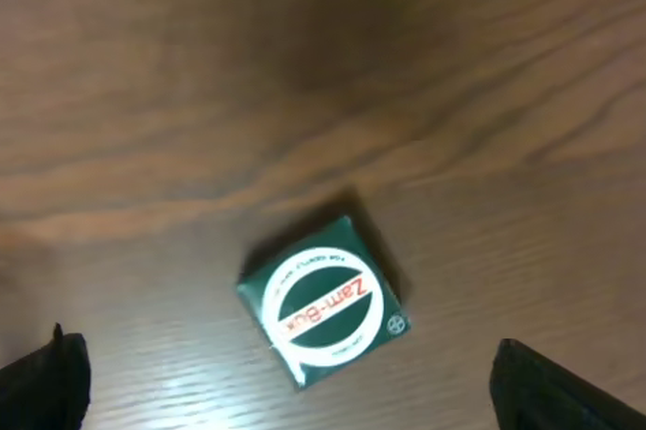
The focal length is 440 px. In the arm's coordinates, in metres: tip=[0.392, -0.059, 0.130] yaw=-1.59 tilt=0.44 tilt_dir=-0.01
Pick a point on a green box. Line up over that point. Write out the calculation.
Green box: at (324, 303)
Where the gripper would land: (291, 290)
Error right in the image ≈ 0.015 m
Error up in the image ≈ -0.007 m
Image right, in the arm's axes = (cos(yaw), sin(yaw)) = (cos(-1.59), sin(-1.59)) = (-0.019, -1.000)
Image up, in the arm's axes = (-sin(yaw), cos(yaw)) = (1.000, -0.019)
Move = error right * image right + error up * image up = 0.015 * (-0.019, -1.000) + (-0.007) * (1.000, -0.019) = (-0.007, -0.015) m
Goal = tip + move = (0.392, -0.059) + (-0.007, -0.015) = (0.385, -0.074) m
Length of the move = sqrt((-0.007)^2 + (-0.015)^2) = 0.017 m
Lined up before the move (within 0.02 m)? 0.017 < 0.02, so yes
